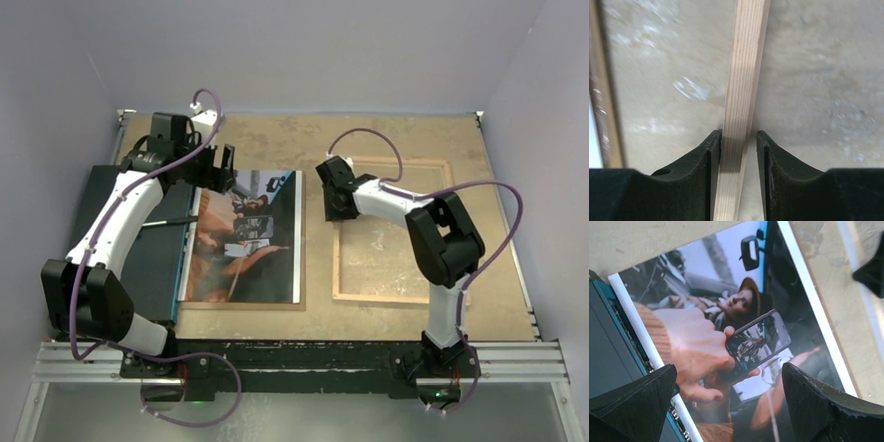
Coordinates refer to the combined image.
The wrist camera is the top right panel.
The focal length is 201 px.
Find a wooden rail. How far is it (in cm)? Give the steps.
Pixel: (742, 83)
Endpoints: (725, 108), (753, 112)
Size in the image = √((753 - 725)² + (112 - 108)²) = 28 px
Physical size ≈ 1.9 cm
Depth = focal length · physical size / size in the image = 201 · 1.9 / 28 = 13.6 cm
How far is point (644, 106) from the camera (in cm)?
14.1
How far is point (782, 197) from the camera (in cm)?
6.1
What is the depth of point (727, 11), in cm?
12.2
